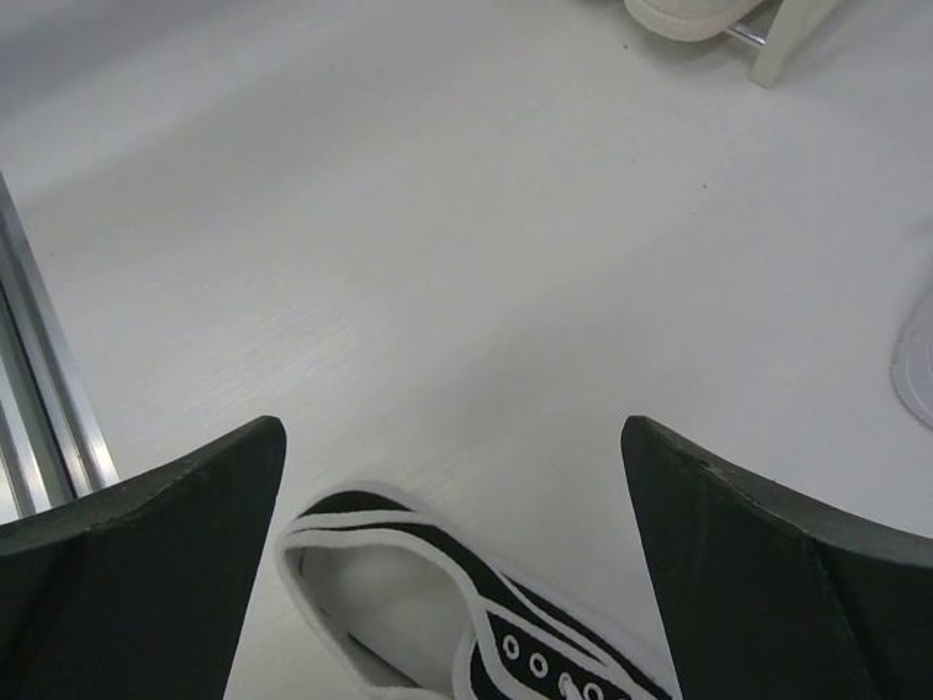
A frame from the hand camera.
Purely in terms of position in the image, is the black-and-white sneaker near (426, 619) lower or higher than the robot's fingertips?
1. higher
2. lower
2. lower
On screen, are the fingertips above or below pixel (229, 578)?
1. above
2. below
1. above
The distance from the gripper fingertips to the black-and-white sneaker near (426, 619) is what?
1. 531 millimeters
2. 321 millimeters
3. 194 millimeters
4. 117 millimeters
3. 194 millimeters
